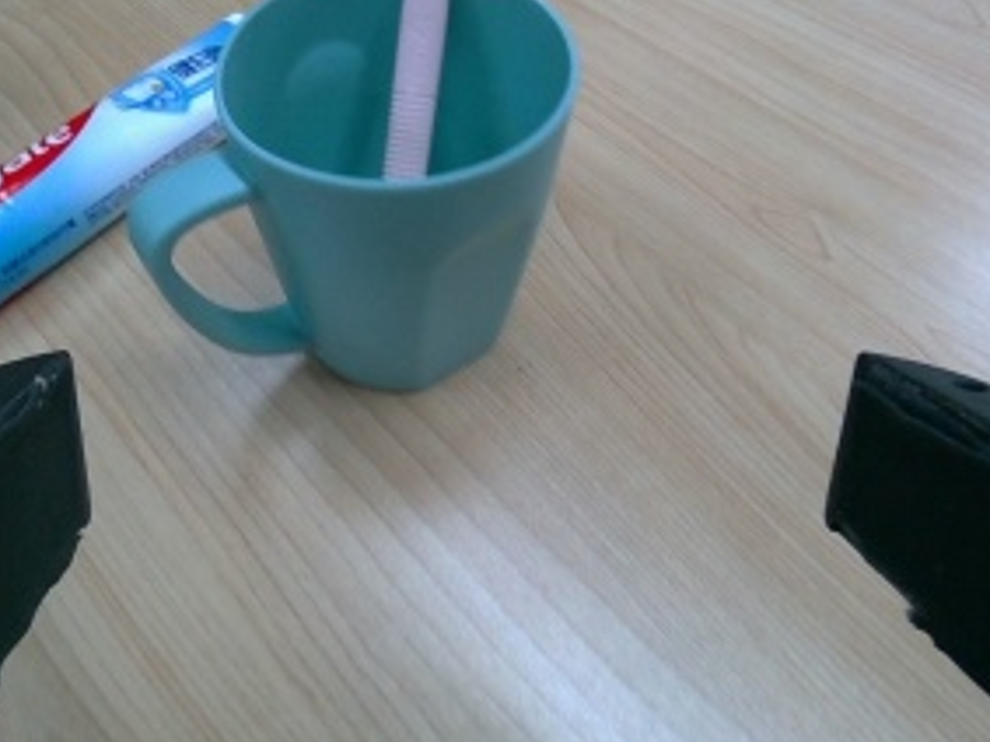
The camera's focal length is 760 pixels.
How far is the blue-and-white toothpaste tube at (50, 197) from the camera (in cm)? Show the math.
True size ≈ 3.7 cm
Edges: (21, 153), (81, 244)
Size in pixels = sqrt((81 - 21)^2 + (244 - 153)^2) = 109 px
Distance from the camera = focal length * true size / size in pixels = 760 * 3.7 / 109 = 25.8 cm
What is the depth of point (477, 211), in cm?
17.0
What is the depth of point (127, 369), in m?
0.255
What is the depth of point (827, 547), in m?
0.213
